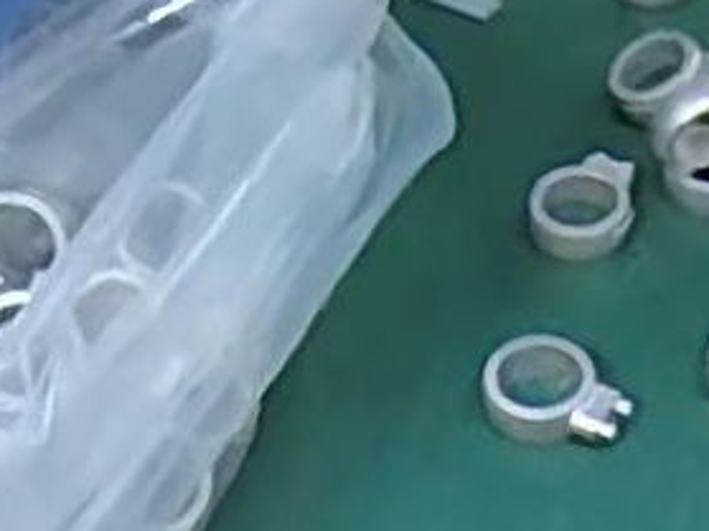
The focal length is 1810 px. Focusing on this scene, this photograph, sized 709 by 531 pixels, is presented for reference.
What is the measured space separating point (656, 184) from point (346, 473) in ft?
0.40

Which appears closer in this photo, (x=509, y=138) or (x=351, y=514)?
(x=351, y=514)

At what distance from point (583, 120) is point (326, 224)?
0.12 metres

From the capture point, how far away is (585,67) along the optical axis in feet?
1.68

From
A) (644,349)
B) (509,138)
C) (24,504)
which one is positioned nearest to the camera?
(24,504)

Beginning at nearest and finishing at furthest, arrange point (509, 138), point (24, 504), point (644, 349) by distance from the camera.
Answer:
1. point (24, 504)
2. point (644, 349)
3. point (509, 138)

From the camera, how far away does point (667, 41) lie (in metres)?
0.48

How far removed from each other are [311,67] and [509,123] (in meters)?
0.12

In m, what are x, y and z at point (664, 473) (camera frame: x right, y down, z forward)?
(0.070, 0.047, 0.404)

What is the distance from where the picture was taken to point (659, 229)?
1.506 ft

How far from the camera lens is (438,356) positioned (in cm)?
43.3

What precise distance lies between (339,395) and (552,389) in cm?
5.1

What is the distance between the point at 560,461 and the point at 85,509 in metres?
0.11

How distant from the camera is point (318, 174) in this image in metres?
0.39

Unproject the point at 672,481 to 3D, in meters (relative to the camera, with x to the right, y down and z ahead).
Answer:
(0.071, 0.049, 0.403)

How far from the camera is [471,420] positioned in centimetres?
42.0

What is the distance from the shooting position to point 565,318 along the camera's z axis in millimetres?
438

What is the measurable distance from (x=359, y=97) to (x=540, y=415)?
0.277 ft

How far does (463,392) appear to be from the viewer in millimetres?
426

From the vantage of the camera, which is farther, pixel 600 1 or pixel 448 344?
pixel 600 1

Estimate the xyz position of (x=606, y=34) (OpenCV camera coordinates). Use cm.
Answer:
(7.3, -6.7, 52.2)

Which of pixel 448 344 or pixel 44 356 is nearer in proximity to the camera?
pixel 44 356

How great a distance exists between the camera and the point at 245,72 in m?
0.38
